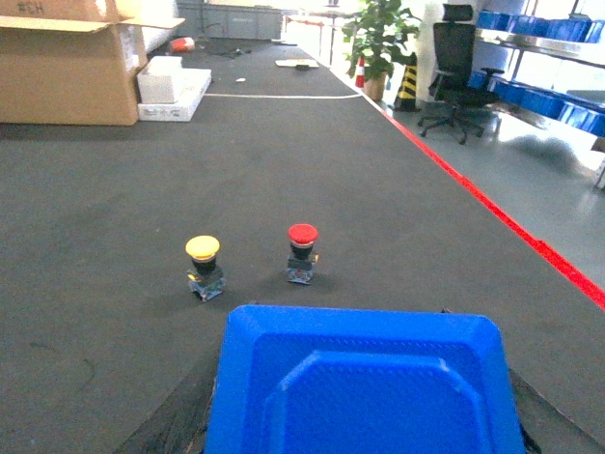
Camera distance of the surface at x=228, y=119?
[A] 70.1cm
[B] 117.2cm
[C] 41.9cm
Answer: [B] 117.2cm
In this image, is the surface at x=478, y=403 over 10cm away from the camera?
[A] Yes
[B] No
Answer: [B] No
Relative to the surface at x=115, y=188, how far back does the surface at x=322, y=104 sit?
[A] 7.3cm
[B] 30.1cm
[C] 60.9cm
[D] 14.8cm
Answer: [C] 60.9cm
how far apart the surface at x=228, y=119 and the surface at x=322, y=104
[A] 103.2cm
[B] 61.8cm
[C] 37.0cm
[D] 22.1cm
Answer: [C] 37.0cm
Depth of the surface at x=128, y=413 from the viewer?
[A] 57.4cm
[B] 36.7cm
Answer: [B] 36.7cm
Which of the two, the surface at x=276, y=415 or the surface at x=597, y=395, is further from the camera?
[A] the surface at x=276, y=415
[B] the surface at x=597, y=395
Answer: [B] the surface at x=597, y=395
